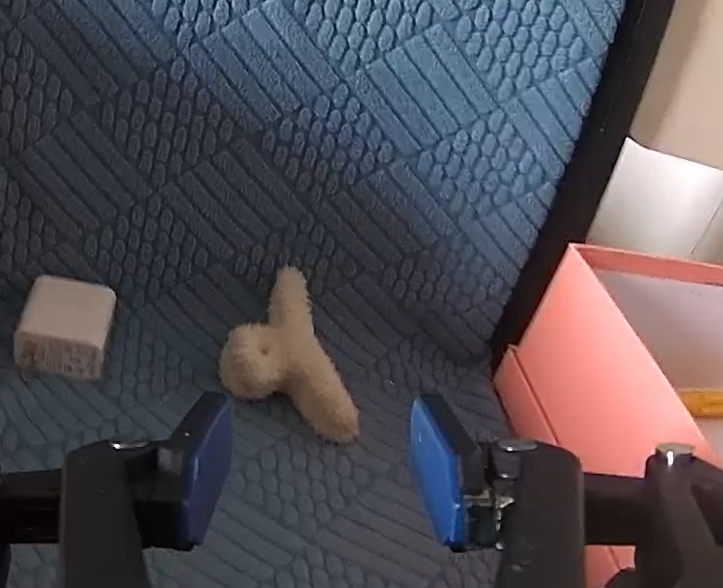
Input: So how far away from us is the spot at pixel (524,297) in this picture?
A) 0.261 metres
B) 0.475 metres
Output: B)
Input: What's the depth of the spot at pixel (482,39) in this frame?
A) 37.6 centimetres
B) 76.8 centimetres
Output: A)
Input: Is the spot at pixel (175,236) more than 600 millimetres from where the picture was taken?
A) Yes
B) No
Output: B)
